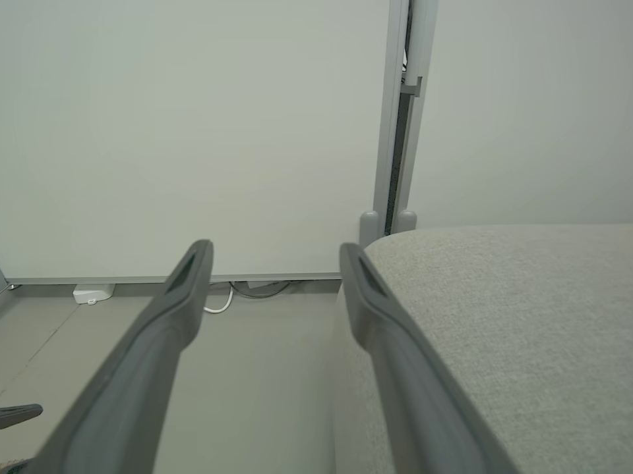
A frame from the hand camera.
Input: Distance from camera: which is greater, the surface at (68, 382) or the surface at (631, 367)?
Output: surface at (68, 382)
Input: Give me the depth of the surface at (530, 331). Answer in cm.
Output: 25.1
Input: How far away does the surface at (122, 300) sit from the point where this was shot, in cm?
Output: 80.3
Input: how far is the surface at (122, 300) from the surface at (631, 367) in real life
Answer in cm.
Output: 92.9
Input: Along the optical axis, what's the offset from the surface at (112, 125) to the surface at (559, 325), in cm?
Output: -33.0
